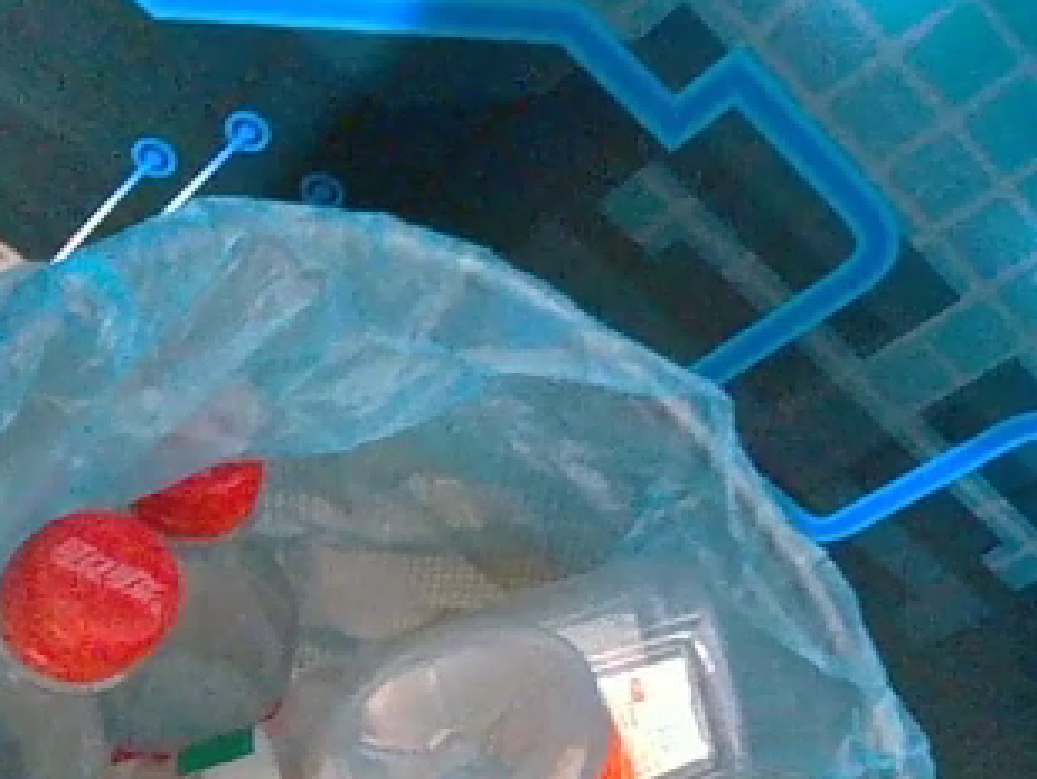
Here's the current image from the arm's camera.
Camera-to-red cap @ (88, 599) range?
[A] 24 centimetres [B] 49 centimetres [C] 34 centimetres
Answer:
A
Would you mind estimating how wide the red cap @ (88, 599) is?
[A] 2 centimetres [B] 3 centimetres
Answer:
B
For the log: distance between the red cap @ (88, 599) and the light-blue bag @ (266, 330)?
[A] 4 centimetres [B] 6 centimetres
Answer:
B
